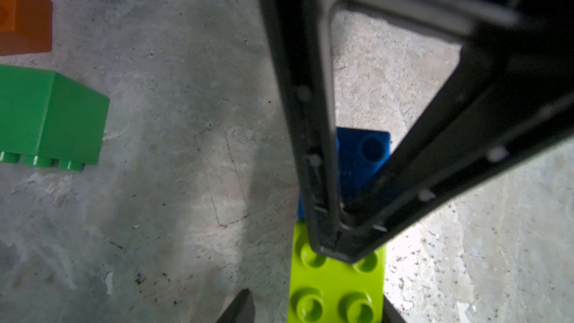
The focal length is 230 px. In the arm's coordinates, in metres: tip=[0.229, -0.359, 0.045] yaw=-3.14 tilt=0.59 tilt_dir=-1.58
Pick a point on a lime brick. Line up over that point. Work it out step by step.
Lime brick: pixel (332, 315)
Going straight down, the gripper lands at: (310, 296)
Error right in the picture ≈ 0.007 m
Error up in the picture ≈ 0.003 m
Picture right, in the arm's axes = (cos(yaw), sin(yaw)) = (cos(-3.14), sin(-3.14)) = (-1.000, -0.002)
Picture up, in the arm's axes = (-sin(yaw), cos(yaw)) = (0.002, -1.000)
Move = error right × picture right + error up × picture up = 0.007 × (-1.000, -0.002) + 0.003 × (0.002, -1.000) = (-0.007, -0.003) m
Target = tip + move = (0.229, -0.359) + (-0.007, -0.003) = (0.222, -0.362) m
Length of the move = √((-0.007)² + (-0.003)²) = 0.008 m
Lined up already (within 0.02 m)? 0.008 < 0.02, so yes
